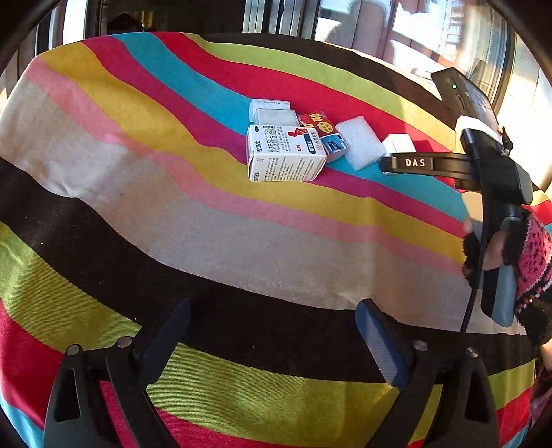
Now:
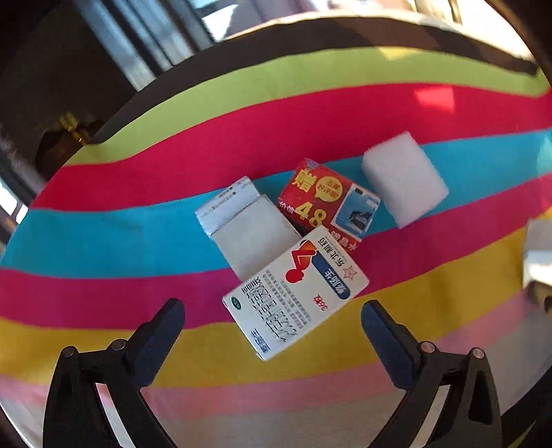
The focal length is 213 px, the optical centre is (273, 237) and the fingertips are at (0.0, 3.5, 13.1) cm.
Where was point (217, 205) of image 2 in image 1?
[267, 102]
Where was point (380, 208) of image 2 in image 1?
[343, 156]
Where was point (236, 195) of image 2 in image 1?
[279, 104]
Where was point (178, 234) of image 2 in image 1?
[230, 106]
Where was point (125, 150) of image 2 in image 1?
[224, 55]
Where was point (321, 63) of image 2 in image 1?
[362, 85]
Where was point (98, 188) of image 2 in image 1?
[197, 59]
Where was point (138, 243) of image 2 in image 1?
[205, 94]
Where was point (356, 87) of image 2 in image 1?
[373, 106]
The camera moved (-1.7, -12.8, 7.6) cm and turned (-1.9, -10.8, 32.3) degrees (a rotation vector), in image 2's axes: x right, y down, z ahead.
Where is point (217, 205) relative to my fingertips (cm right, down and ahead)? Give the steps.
In image 1: (267, 102)
Lens distortion: too large to triangulate
Depth by eye ≈ 13.9 cm
Right of the camera = (x - centre x) * depth / focal length = (217 - 273) * 13.9 / 213 = -3.7 cm
Down from the camera = (y - centre y) * depth / focal length = (205 - 237) * 13.9 / 213 = -2.1 cm
From the fingertips = (right, down, depth) - fingertips = (-3.7, -2.1, 13.9) - (0.0, 3.5, 13.1) = (-3.7, -5.6, 0.8) cm
Would closing now pinch that exact spot? no
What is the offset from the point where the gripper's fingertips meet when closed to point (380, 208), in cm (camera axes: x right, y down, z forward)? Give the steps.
In image 1: (343, 156)
Lens distortion: too large to triangulate
Depth by eye ≈ 14.7 cm
Right of the camera ≈ 8.2 cm
Down from the camera ≈ -2.2 cm
From the fingertips = (right, down, depth) - fingertips = (8.2, -2.2, 14.7) - (0.0, 3.5, 13.1) = (8.2, -5.7, 1.6) cm
Would closing now pinch that exact spot? no
